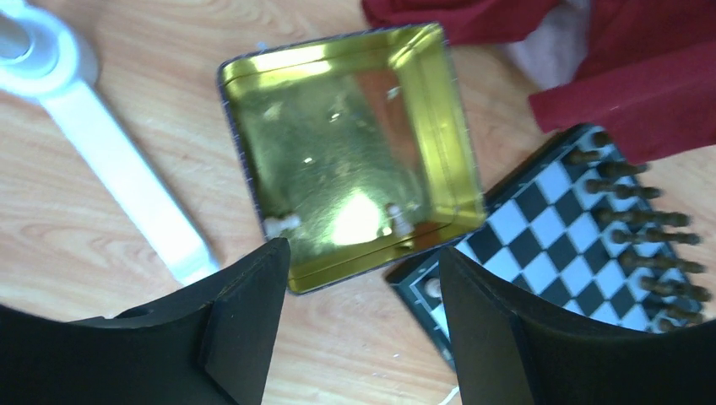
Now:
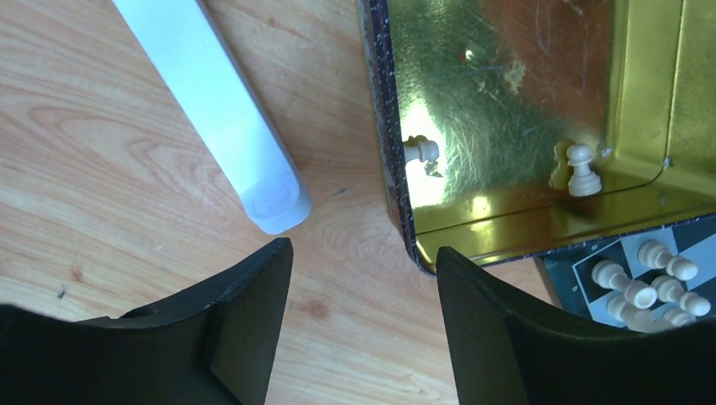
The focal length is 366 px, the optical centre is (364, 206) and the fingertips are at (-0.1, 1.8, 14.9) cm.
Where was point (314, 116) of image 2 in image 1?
[217, 209]
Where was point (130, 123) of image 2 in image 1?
[92, 228]
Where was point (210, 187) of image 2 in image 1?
[149, 265]
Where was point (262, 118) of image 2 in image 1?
[181, 214]
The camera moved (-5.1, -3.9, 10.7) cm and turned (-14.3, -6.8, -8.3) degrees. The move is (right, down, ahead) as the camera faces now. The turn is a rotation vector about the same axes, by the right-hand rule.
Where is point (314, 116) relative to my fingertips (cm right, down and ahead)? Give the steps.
Match in image 1: (217, 209)
Lens distortion: small
Corrected for the turn = (217, 209) rotated by (14.3, 6.8, 8.3) degrees = (269, 99)
Parallax in x = 269 - 314 = -45 px
Pixels from centre = 269 - 364 = -95 px
Depth = (focal length × move right - pixels from centre × move ahead) / parallax = (366 × (-5.1) - (-95) × 10.7) / (-45) = (-1866.6 - (-1016.5)) / (-45) = -850.1 / (-45) = 18.9 cm
Right of the camera = (x - centre x) × depth / focal length = (314 - 364) × 18.9 / 366 = -2.6 cm
Down from the camera = (y - centre y) × depth / focal length = (116 - 206) × 18.9 / 366 = -4.6 cm
From the fingertips = (right, down, depth) - fingertips = (-2.6, -4.6, 18.9) - (-0.1, 1.8, 14.9) = (-2.5, -6.4, 4.0) cm
Between the fingers? no
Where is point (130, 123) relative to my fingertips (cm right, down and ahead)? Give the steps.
Match in image 1: (92, 228)
Lens distortion: small, but there's too little parallax to triangulate reliably
Estimated depth ≈ 17.5 cm
Right of the camera = (x - centre x) × depth / focal length = (130 - 364) × 17.5 / 366 = -11.2 cm
Down from the camera = (y - centre y) × depth / focal length = (123 - 206) × 17.5 / 366 = -4.0 cm
From the fingertips = (right, down, depth) - fingertips = (-11.2, -4.0, 17.5) - (-0.1, 1.8, 14.9) = (-11.1, -5.8, 2.6) cm
Between the fingers? no
